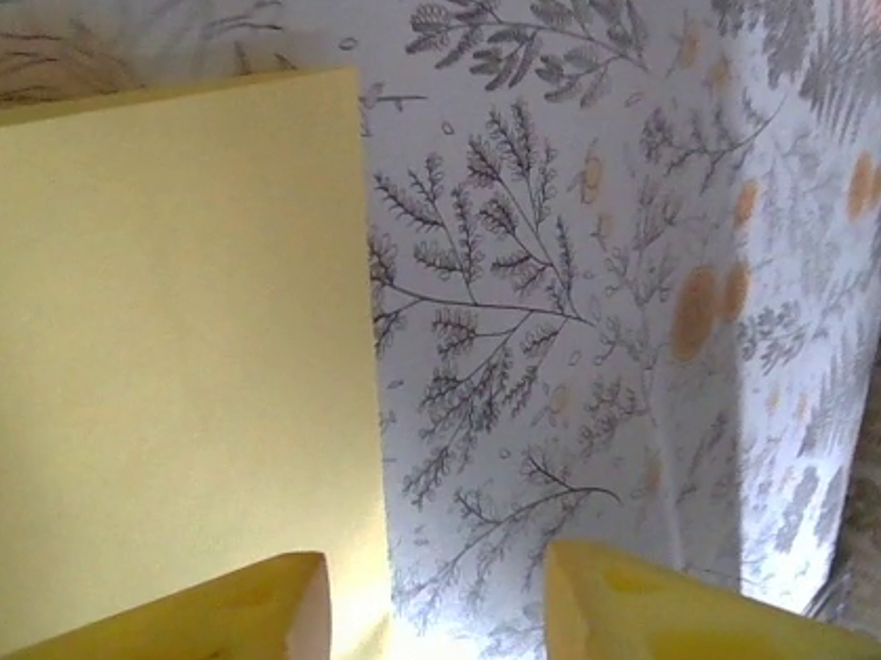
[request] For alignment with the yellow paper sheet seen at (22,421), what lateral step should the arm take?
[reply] 0.060 m to the left
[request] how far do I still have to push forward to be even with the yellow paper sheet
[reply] 0.027 m
